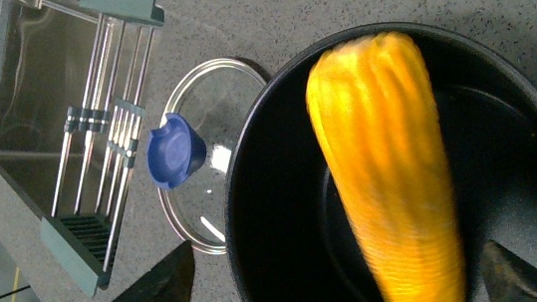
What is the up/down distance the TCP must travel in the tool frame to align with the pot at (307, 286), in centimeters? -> 11.2 centimetres down
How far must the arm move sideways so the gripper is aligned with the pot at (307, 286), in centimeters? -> 0.2 centimetres to the left
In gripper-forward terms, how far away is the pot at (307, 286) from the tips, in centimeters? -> ~9.0 centimetres
